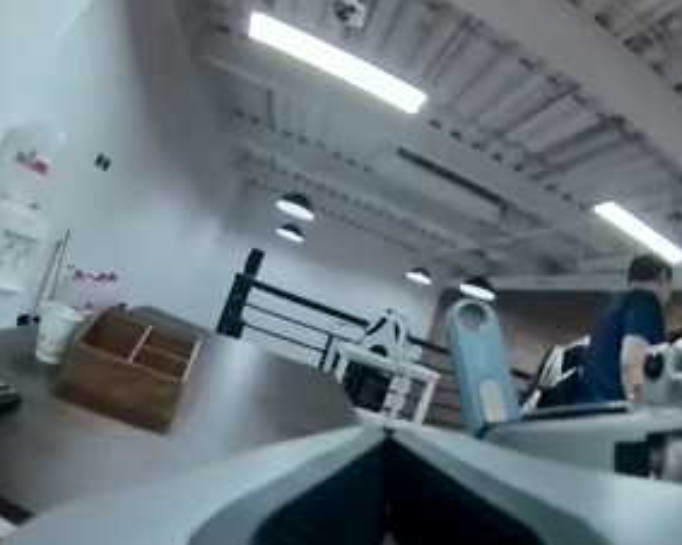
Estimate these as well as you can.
From the lens, point (102, 112) is about 2.2 m away.
From the lens, point (148, 148) is about 2.9 m away.
From the lens, point (66, 136) is about 1.9 m away.
From the lens, point (524, 247) is about 4.4 m away.
From the lens, point (555, 119) is about 2.4 m away.
From the lens, point (451, 247) is about 4.6 m away.
As far as I can tell, point (350, 189) is 4.3 m from the camera.
The vector from point (148, 148) to point (66, 136) has a length of 1.1 m.
